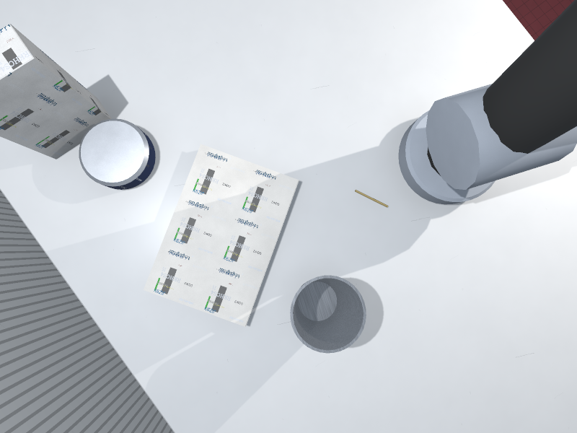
Of the two, the box at (42, 99) and the cup at (327, 314), the one nearest the camera is the box.
Of the two, pixel (50, 64) and the can at (117, 154), the one nearest the camera is pixel (50, 64).
Of the two, pixel (59, 106) and pixel (141, 260), the one nearest the camera is pixel (59, 106).
Pixel (59, 106) and pixel (141, 260) are 202mm apart.
